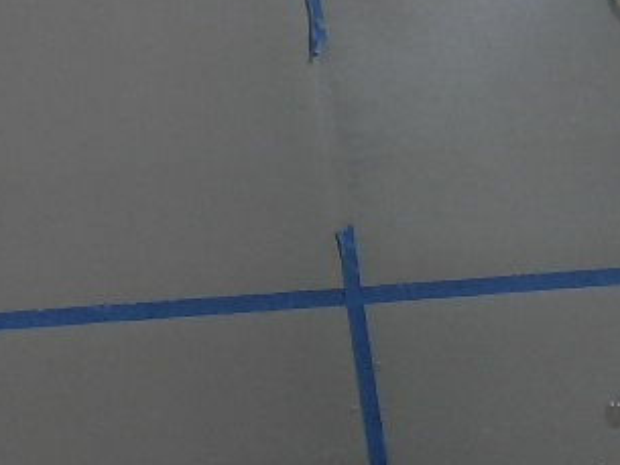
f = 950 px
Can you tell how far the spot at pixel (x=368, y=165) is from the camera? ~54.5 cm
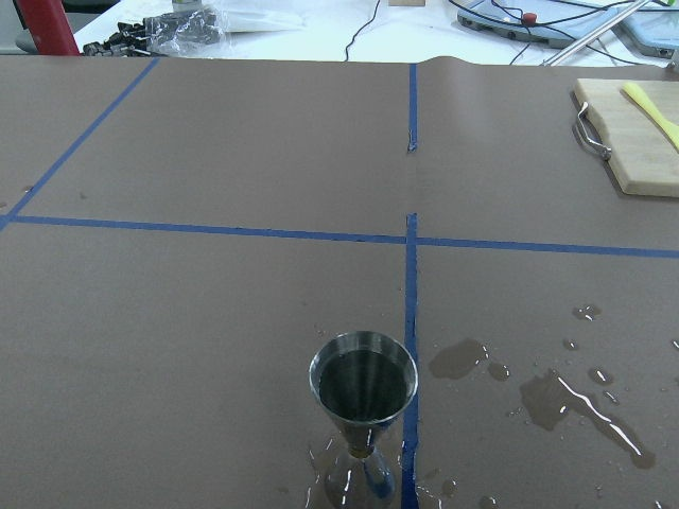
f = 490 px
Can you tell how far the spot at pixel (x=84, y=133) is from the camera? ~61.6 cm
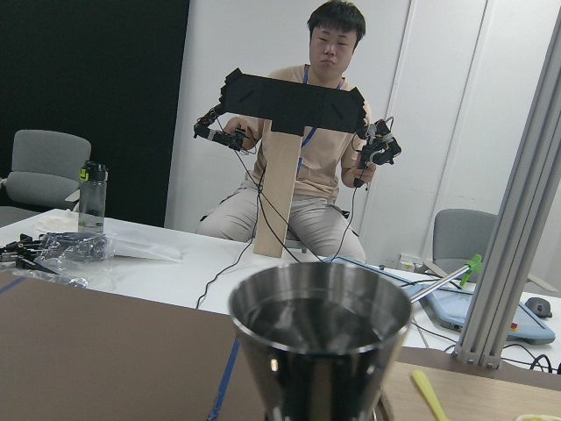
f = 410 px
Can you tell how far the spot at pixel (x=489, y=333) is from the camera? ~65.3 cm
